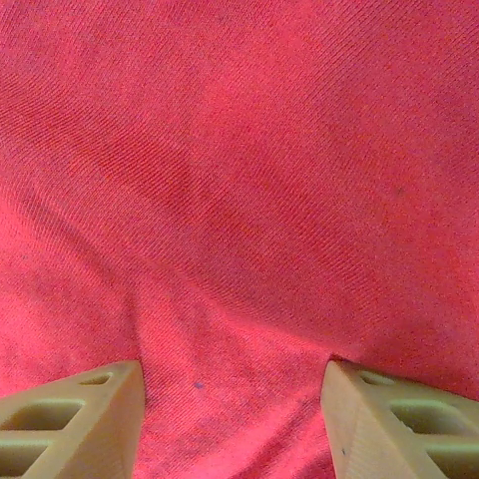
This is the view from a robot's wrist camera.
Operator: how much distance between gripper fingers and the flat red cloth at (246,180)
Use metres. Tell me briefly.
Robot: 0.049 meters in a straight line.
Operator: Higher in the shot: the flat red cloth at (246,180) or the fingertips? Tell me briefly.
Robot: The flat red cloth at (246,180) is higher in the shot.
